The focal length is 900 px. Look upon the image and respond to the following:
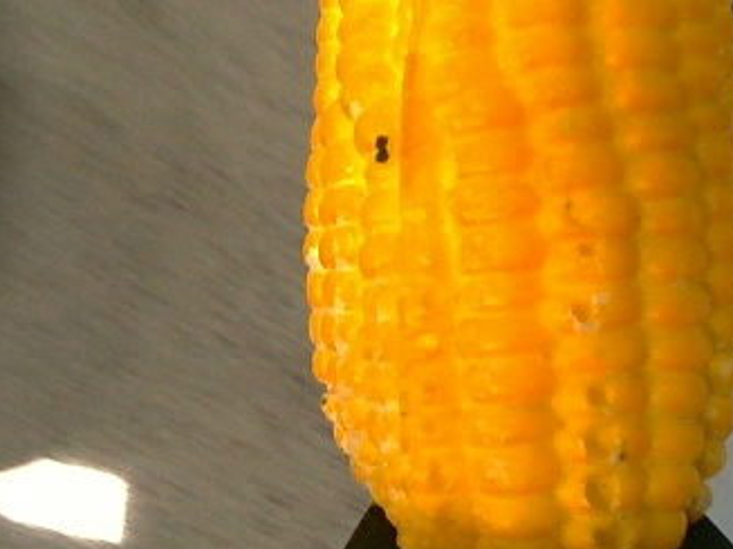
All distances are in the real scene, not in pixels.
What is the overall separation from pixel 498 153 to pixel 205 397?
17.3 centimetres

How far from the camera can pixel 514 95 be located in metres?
0.075

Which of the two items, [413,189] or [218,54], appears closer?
[413,189]

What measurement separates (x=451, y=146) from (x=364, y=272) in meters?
0.014

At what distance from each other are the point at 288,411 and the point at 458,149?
15.7 centimetres

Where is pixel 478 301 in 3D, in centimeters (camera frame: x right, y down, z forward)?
(0.9, 0.2, 7.4)

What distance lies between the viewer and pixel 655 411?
0.074 metres

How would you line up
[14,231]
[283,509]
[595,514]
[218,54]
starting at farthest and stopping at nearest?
[14,231]
[218,54]
[283,509]
[595,514]

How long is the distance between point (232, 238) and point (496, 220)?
0.168 metres

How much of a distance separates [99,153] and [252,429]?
0.090 meters

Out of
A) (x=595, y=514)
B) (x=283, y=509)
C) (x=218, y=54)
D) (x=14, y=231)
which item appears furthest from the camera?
(x=14, y=231)

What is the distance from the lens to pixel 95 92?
10.16 inches

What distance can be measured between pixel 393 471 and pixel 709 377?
0.029 m

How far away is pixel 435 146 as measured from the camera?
0.077 meters

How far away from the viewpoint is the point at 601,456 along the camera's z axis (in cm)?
7.2

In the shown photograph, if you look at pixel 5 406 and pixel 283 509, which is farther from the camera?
pixel 5 406

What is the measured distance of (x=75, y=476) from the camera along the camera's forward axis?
0.248 m

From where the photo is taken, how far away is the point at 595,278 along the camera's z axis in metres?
0.073

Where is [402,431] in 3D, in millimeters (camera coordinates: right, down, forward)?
(3, 14, 77)

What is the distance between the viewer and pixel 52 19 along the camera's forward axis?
0.876ft

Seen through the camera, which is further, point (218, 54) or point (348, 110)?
point (218, 54)

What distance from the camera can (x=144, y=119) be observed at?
250mm

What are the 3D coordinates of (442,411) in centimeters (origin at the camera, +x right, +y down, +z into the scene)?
(0.7, 1.2, 7.5)
